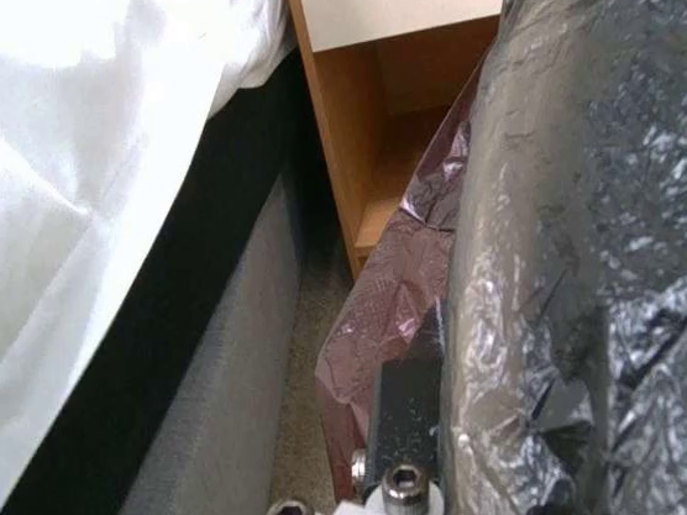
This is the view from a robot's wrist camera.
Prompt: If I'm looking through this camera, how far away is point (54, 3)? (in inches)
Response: ~12.5 inches.

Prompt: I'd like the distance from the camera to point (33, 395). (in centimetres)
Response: ~22.5 centimetres.

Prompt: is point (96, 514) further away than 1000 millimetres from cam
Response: Nope.

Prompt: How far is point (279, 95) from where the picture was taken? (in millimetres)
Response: ~707 millimetres.

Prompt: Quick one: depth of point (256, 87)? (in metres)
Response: ~0.637 metres.

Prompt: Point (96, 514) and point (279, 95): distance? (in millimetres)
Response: ~407 millimetres.

